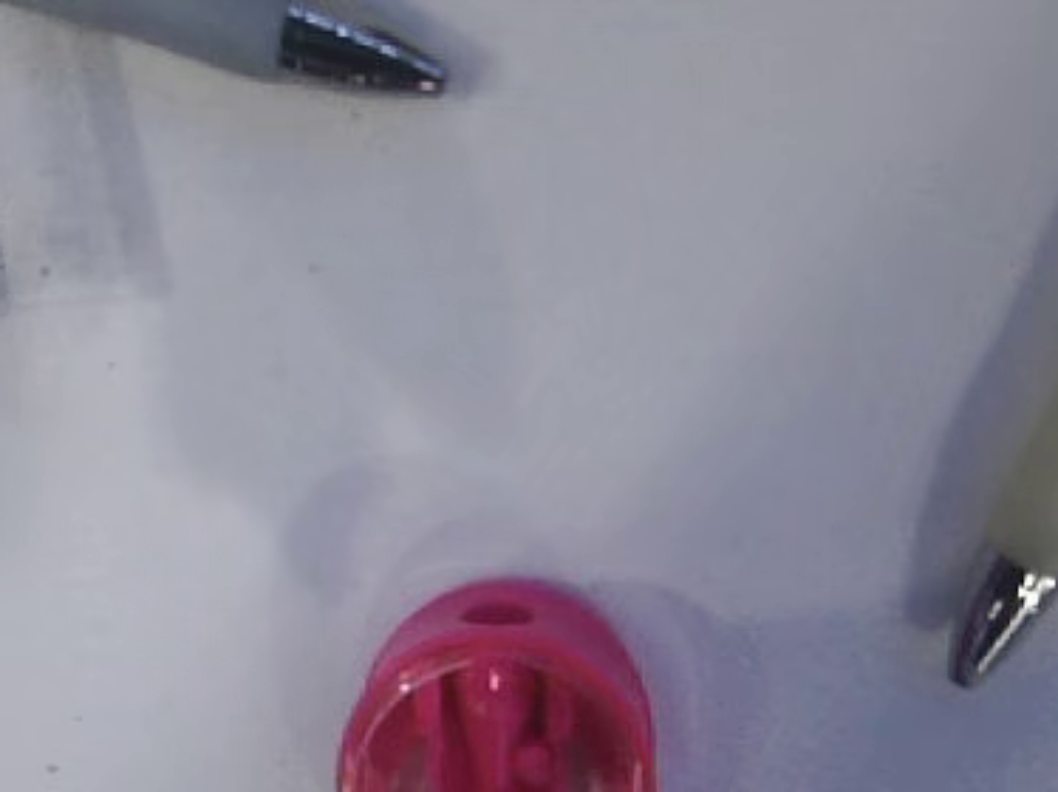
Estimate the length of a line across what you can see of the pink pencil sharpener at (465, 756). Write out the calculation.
Physical size ≈ 3.5 cm
Edge pixels: (340, 756), (654, 756)
Size in the image = 654 - 340 = 314 px
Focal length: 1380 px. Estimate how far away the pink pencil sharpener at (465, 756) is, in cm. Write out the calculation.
Distance from the camera = focal length × physical size / size in the image = 1380 × 3.5 / 314 = 15.4 cm
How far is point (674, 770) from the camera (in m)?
0.171
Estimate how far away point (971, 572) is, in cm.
15.5
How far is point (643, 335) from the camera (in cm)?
15.3
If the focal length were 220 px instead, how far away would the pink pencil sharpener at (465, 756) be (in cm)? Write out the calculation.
Distance from the camera = focal length × physical size / size in the image = 220 × 3.5 / 314 = 2.5 cm
